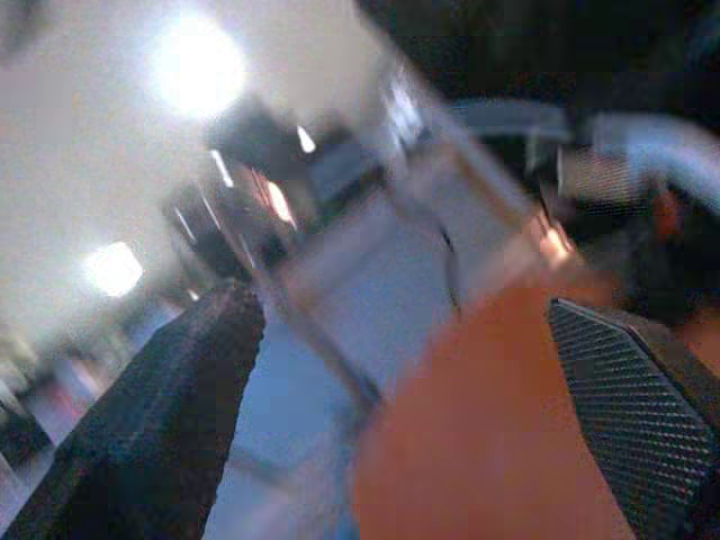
What's the length of the vector from the spot at pixel (635, 407) to the spot at pixel (219, 435), in inches? Tell me briefly.
Answer:
Close to 2.7 inches.
What's the length of the vector from the spot at pixel (468, 218) to the spot at pixel (645, 410), in inches? Tell me briefly.
Answer:
Close to 27.6 inches.
What's the length of the vector from the spot at pixel (190, 351) to the spot at pixel (177, 330), in inches? Tell me briefly.
Answer:
Close to 0.3 inches.
